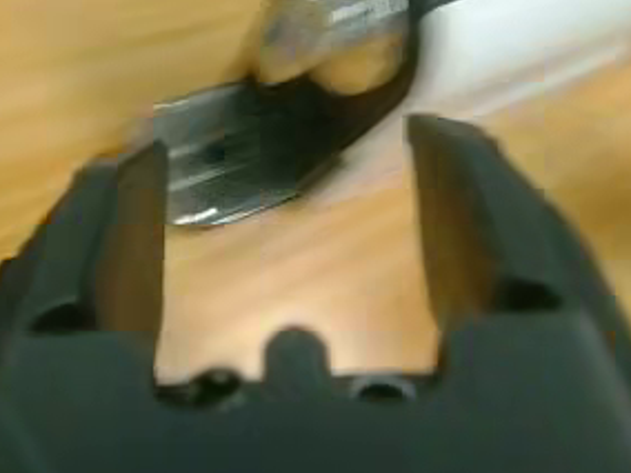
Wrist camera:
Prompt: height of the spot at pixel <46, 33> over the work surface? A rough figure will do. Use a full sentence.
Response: Relative to the work surface, the height of the spot at pixel <46, 33> is 0 cm.

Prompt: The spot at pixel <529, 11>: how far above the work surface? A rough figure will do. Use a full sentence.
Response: Measured up from the work surface, the spot at pixel <529, 11> is at 21 cm.

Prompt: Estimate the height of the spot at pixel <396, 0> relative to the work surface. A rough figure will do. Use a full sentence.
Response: Measured up from the work surface, the spot at pixel <396, 0> is at 20 cm.

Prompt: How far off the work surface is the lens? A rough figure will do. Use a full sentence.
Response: The camera is 38 cm above the work surface.

